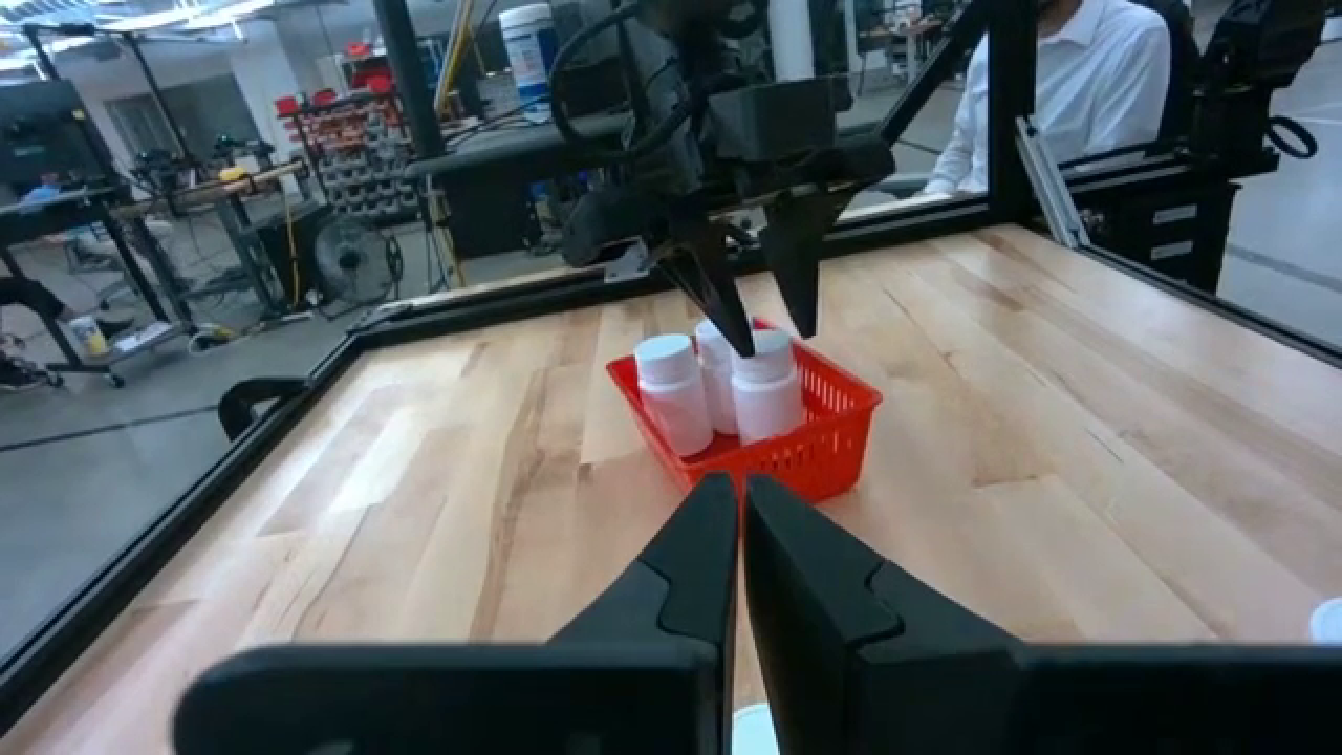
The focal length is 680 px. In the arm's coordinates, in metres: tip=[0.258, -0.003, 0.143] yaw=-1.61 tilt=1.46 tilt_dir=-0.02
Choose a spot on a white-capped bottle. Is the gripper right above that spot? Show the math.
White-capped bottle: pixel (663, 355)
Going straight down, the gripper lands: below the image
Gap right in the image ≈ -0.037 m
Gap up in the image ≈ 0.281 m
Image right, in the arm's axes = (cos(yaw), sin(yaw)) = (cos(-1.61), sin(-1.61)) = (-0.039, -0.999)
Image up, in the arm's axes = (-sin(yaw), cos(yaw)) = (0.999, -0.039)
Move = gap right × image right + gap up × image up = -0.037 × (-0.039, -0.999) + 0.281 × (0.999, -0.039) = (0.282, 0.026) m
Goal = tip + move = (0.258, -0.003) + (0.282, 0.026) = (0.540, 0.023) m
Distance to move = √(0.282² + 0.026²) = 0.283 m
Lined up (within 0.02 m)? 0.283 ≥ 0.02, so no
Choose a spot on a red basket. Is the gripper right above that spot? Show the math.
Red basket: pixel (808, 458)
Going straight down, the gripper lands: below the image
Gap right in the image ≈ 0.033 m
Gap up in the image ≈ 0.206 m
Image right, in the arm's axes = (cos(yaw), sin(yaw)) = (cos(-1.61), sin(-1.61)) = (-0.039, -0.999)
Image up, in the arm's axes = (-sin(yaw), cos(yaw)) = (0.999, -0.039)
Move = gap right × image right + gap up × image up = 0.033 × (-0.039, -0.999) + 0.206 × (0.999, -0.039) = (0.205, -0.041) m
Goal = tip + move = (0.258, -0.003) + (0.205, -0.041) = (0.463, -0.044) m
Distance to move = √(0.205² + (-0.041)²) = 0.209 m
Lined up (within 0.02 m)? 0.209 ≥ 0.02, so no
